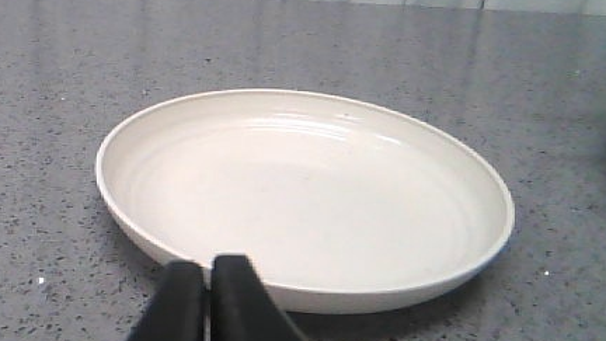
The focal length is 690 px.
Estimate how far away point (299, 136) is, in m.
0.41
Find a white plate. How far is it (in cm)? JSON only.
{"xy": [361, 211], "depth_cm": 34.3}
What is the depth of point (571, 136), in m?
0.46
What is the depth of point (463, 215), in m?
0.33
